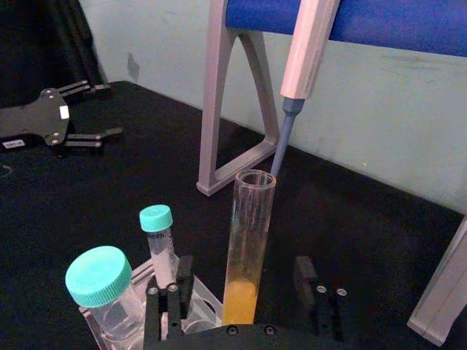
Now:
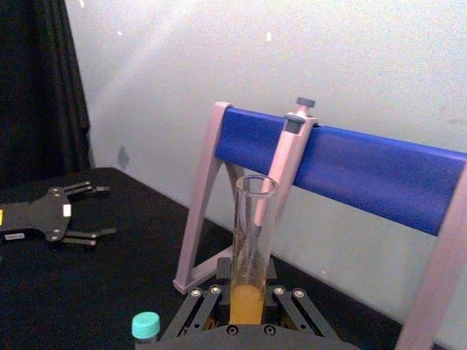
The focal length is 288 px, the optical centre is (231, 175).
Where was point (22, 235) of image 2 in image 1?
[22, 142]
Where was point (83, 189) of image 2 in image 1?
[80, 89]
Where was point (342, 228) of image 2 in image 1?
[390, 108]
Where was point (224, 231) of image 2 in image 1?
[248, 131]
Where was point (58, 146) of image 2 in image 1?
[64, 64]
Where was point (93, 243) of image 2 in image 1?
[99, 144]
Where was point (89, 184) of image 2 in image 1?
[86, 83]
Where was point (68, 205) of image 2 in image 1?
[65, 107]
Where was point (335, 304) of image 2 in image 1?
[377, 196]
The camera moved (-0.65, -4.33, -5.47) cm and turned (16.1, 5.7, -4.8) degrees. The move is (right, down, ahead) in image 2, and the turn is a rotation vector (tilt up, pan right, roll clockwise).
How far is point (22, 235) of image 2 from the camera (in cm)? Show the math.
In image 1: (22, 142)
Lens distortion: small
Corrected for the turn = (22, 142) rotated by (-16.1, -5.7, 4.8) degrees = (-25, 204)
Parallax in x = -25 − 22 = -47 px
Pixels from centre = -25 − 231 = -256 px
Depth = (focal length × move right − pixels from centre × move ahead) ÷ parallax = (288 × (-0.65) − (-256) × (-5.47)) ÷ (-47) = (-187.2 − 1400.32) ÷ (-47) = -1587.52 ÷ (-47) = 33.8 cm
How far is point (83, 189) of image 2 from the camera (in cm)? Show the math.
In image 1: (80, 89)
Lens distortion: small
Corrected for the turn = (80, 89) rotated by (-16.1, -5.7, 4.8) degrees = (55, 156)
Parallax in y = 156 − 189 = -33 px
Pixels from centre = 156 − 175 = -19 px
Depth = (focal length × move down − pixels from centre × move ahead) ÷ parallax = (288 × (-4.33) − (-19) × (-5.47)) ÷ (-33) = (-1247.04 − 103.93) ÷ (-33) = -1350.97 ÷ (-33) = 40.9 cm
